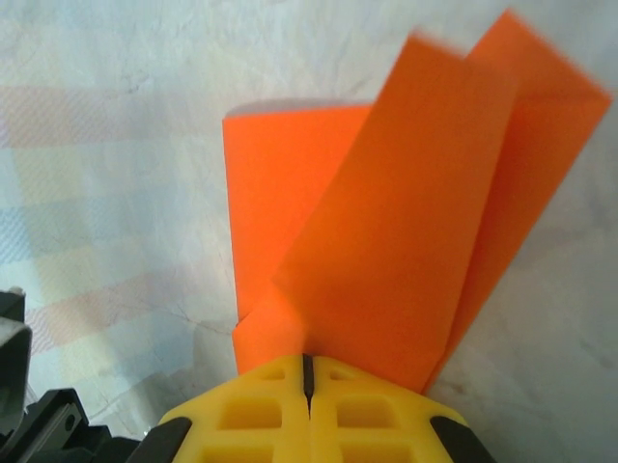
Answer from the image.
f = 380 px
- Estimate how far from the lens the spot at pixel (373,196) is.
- Roughly 6.9 cm.
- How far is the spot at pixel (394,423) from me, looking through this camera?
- Roughly 6.5 cm.
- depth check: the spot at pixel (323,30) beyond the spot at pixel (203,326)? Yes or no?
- No.
